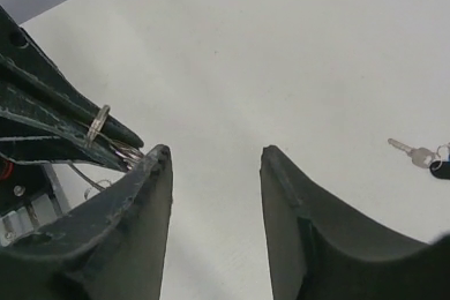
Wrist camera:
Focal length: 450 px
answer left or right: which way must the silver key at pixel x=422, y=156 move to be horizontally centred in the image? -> Left
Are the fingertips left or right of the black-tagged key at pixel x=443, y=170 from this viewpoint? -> Left
